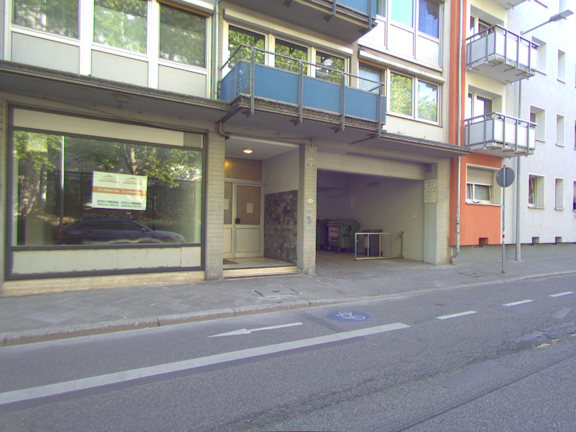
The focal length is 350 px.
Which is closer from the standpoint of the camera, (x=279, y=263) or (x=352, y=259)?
(x=279, y=263)

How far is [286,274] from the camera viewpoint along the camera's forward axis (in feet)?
29.1

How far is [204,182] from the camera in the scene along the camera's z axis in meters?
8.20

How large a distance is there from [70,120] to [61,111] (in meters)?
0.21

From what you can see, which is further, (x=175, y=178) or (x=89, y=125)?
(x=175, y=178)

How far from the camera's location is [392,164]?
11725 mm

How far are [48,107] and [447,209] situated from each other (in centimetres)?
1152

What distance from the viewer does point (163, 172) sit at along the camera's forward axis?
12.9m

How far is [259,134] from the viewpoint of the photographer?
29.1 ft

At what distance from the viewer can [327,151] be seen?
10483 millimetres

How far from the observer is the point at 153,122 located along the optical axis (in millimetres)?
7780

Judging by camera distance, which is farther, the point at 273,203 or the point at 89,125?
the point at 273,203

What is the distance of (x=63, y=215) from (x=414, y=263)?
17.5 m

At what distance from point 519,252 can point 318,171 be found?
9.04m

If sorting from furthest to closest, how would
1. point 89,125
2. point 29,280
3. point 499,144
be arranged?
1. point 499,144
2. point 89,125
3. point 29,280

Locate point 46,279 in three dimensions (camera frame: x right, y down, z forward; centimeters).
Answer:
(-454, 115, 688)

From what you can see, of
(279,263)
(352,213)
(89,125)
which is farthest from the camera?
(352,213)

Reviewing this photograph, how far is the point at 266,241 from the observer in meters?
11.4

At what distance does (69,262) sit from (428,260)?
10.3 metres

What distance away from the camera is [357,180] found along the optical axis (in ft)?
51.7

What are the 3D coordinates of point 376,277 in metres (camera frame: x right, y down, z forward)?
(2.29, 1.53, 9.12)

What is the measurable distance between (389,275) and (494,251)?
668cm

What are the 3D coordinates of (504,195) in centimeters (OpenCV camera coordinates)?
(846, -78, 1351)
